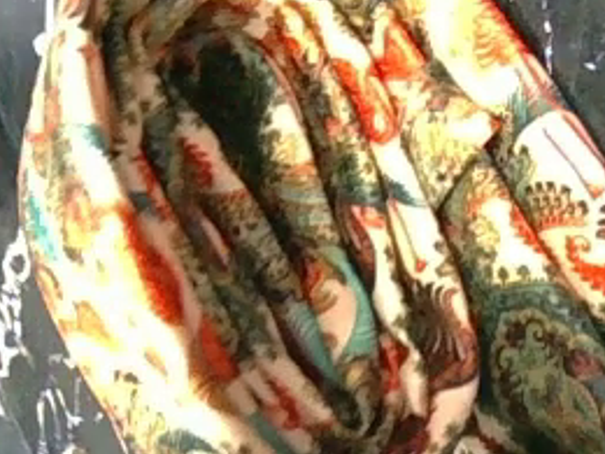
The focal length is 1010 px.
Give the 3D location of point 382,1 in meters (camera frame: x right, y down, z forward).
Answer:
(0.011, -0.030, 0.140)

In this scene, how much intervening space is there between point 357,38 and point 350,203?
0.023m

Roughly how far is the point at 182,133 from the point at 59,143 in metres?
0.017

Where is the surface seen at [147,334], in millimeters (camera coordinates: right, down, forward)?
(-19, 13, 122)

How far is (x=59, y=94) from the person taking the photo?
0.422 ft

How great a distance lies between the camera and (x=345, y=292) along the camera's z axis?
0.445 feet

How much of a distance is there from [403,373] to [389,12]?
49 millimetres

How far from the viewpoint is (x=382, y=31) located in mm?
140

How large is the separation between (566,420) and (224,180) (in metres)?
0.055

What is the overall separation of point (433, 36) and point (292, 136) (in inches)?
0.92

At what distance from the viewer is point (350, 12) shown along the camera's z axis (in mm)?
142

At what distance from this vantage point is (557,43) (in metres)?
0.129

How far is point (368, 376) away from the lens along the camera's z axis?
132 mm

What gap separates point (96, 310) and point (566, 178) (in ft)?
0.201

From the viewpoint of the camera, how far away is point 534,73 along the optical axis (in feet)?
0.426

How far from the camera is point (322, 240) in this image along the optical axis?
13.9 cm

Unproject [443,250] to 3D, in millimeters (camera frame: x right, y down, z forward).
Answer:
(19, 3, 136)

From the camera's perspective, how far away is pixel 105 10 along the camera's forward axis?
13.3 centimetres
